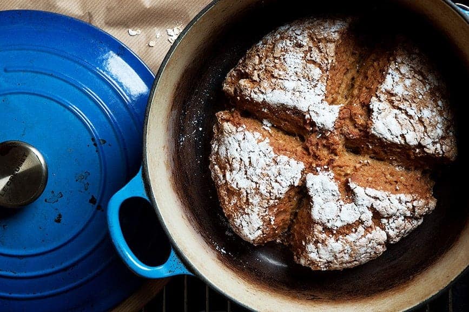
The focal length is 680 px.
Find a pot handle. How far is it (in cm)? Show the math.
Position in the image: (121, 242)
Edge pixels: (117, 192), (158, 277)
Size in pixels = √((158 − 117)² + (277 − 192)²) = 94 px
True size ≈ 7.6 cm
Depth = focal length × true size / size in pixels = 680 × 7.6 / 94 = 55.0 cm
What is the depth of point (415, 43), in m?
0.577
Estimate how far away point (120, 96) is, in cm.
61.7
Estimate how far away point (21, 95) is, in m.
0.607
